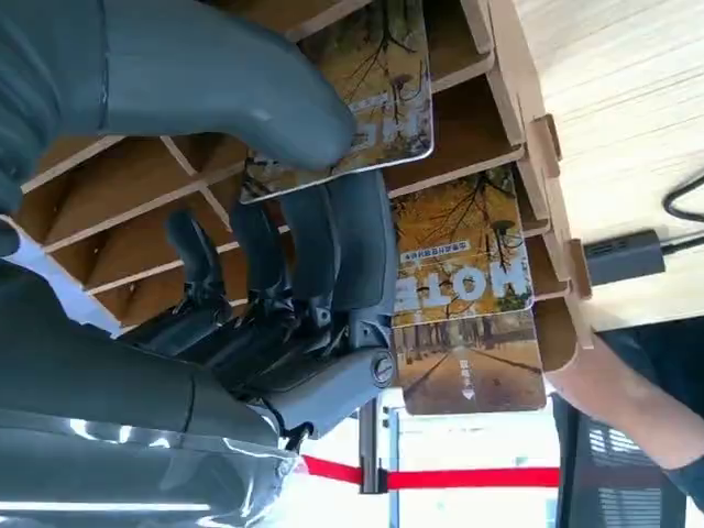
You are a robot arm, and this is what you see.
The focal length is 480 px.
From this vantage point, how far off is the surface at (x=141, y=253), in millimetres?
Approximately 178 mm
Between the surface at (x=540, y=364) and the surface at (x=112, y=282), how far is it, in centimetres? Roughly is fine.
Approximately 16 cm
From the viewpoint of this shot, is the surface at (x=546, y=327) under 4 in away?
No
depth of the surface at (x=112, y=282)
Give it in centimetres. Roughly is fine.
Approximately 18 cm
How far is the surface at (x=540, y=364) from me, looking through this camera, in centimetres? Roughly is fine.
Approximately 17 cm
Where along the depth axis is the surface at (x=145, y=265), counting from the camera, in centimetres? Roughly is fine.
Approximately 17 cm
